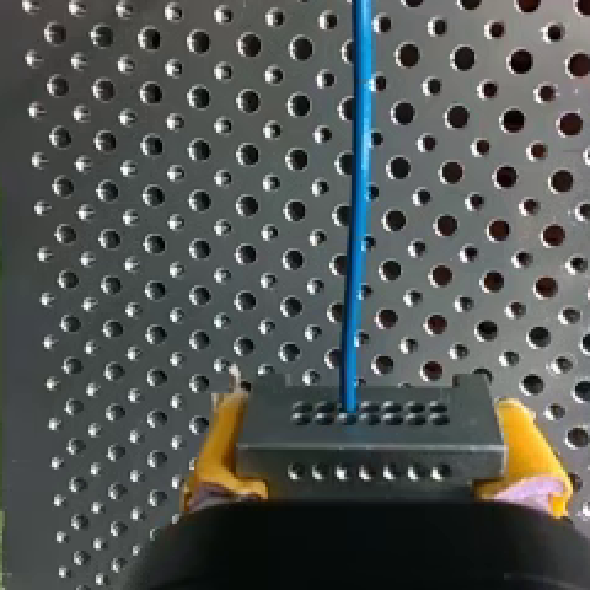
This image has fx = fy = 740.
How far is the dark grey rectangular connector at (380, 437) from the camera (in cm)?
11.3
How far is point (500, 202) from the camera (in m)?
0.277
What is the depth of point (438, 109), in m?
0.272
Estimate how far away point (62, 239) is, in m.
0.318
